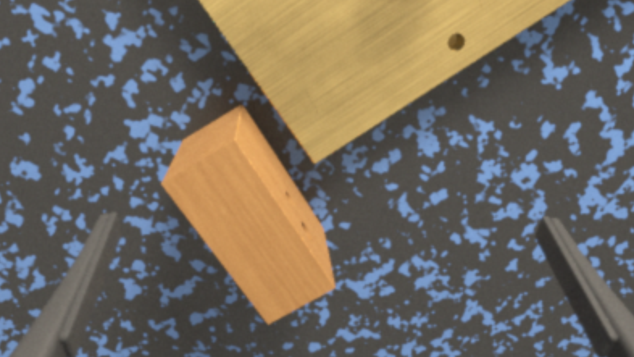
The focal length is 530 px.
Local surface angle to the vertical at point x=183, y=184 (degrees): 89
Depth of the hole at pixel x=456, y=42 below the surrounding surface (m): 0.012
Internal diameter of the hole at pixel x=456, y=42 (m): 0.009
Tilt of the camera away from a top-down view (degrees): 23
